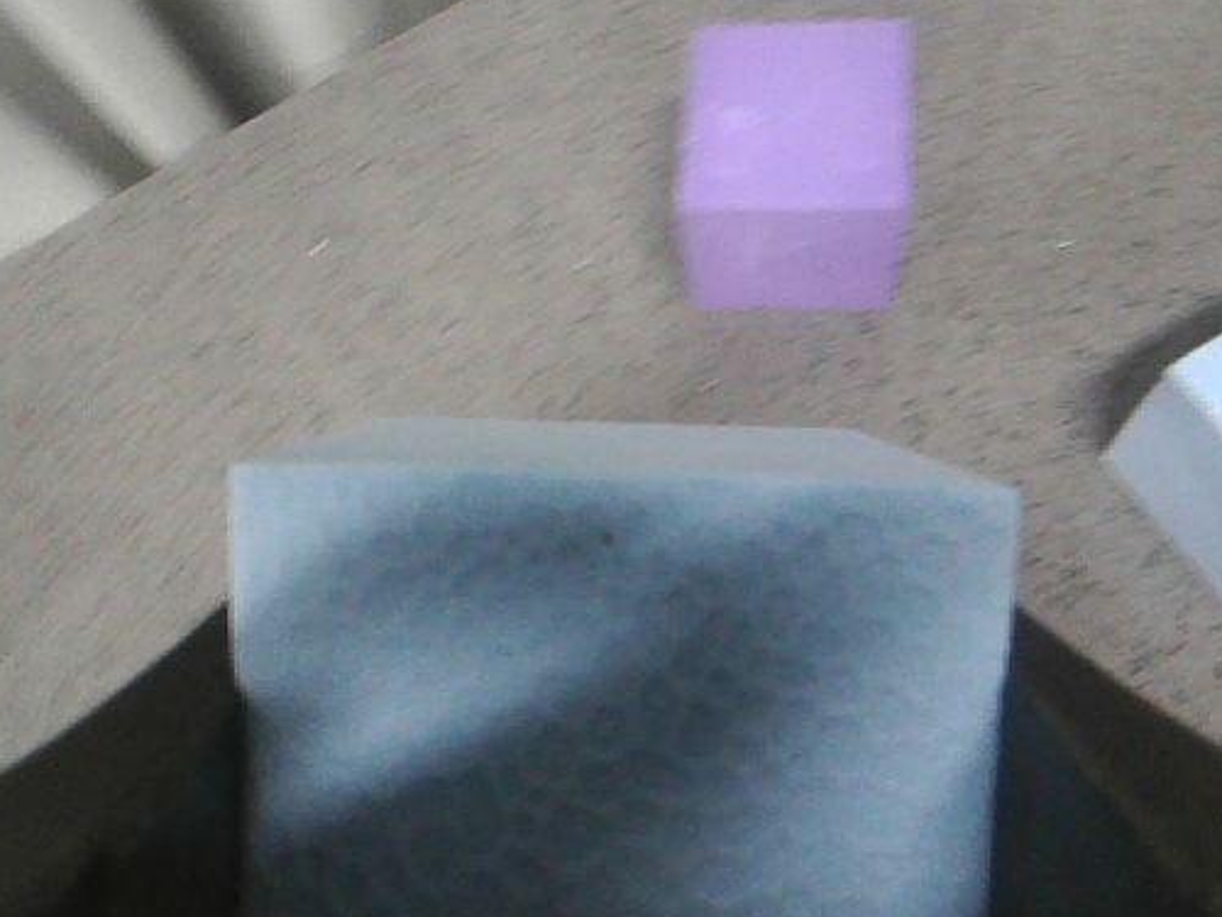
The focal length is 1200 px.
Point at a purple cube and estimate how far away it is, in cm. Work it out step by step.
Pixel: (797, 118)
Edges: (795, 23), (795, 306)
Span in pixels = 306 - 23 = 283 px
Physical span ~ 8.1 cm
Depth = focal length * physical span / span in pixels = 1200 * 8.1 / 283 = 34.3 cm
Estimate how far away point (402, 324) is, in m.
0.380
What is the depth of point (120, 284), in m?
0.400
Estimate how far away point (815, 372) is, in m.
0.355
